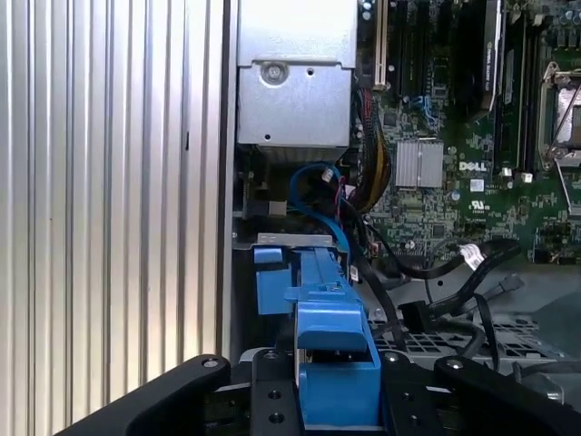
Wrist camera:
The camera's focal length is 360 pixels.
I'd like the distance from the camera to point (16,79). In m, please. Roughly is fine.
Looks like 0.36 meters.
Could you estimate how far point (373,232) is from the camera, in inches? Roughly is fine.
Estimated at 13 inches.
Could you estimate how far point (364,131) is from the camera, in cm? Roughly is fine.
I'd estimate 27 centimeters.
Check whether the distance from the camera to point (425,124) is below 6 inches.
nope
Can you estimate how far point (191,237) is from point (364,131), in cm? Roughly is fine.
approx 21 centimeters
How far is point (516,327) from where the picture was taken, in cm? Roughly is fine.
Point (516,327) sits about 34 centimeters away.
